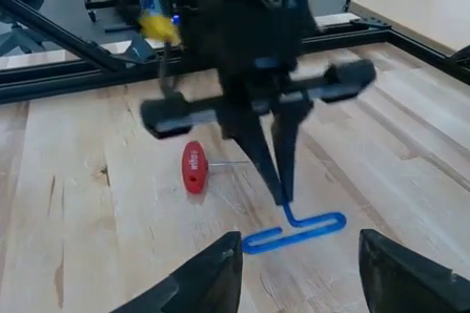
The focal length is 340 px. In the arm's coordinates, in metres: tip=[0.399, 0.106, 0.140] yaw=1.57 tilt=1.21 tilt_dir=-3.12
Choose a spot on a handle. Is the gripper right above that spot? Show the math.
Handle: pixel (299, 231)
Where the gripper would land: below the image
Error right in the image ≈ 0.006 m
Error up in the image ≈ 0.135 m
Image right, in the arm's axes = (cos(yaw), sin(yaw)) = (cos(1.57), sin(1.57)) = (0.001, 1.000)
Image up, in the arm's axes = (-sin(yaw), cos(yaw)) = (-1.000, 0.001)
Move = error right × image right + error up × image up = 0.006 × (0.001, 1.000) + 0.135 × (-1.000, 0.001) = (-0.135, 0.006) m
New position = tip + move = (0.399, 0.106) + (-0.135, 0.006) = (0.264, 0.112) m
Length of the move = √((-0.135)² + 0.006²) = 0.135 m
Lined up (within 0.02 m)? 0.135 ≥ 0.02, so no
